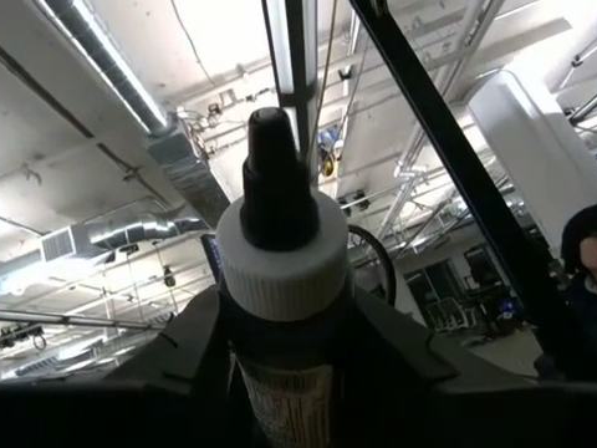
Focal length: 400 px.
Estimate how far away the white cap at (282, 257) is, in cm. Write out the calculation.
True size ~ 2.5 cm
Endpoints: (221, 264), (346, 251)
Size in pixels = sqrt((346 - 221)**2 + (264 - 251)**2) = 126 px
Depth = focal length * true size / size in pixels = 400 * 2.5 / 126 = 7.9 cm
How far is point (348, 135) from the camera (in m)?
3.99
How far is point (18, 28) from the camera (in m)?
2.09
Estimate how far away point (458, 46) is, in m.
3.15
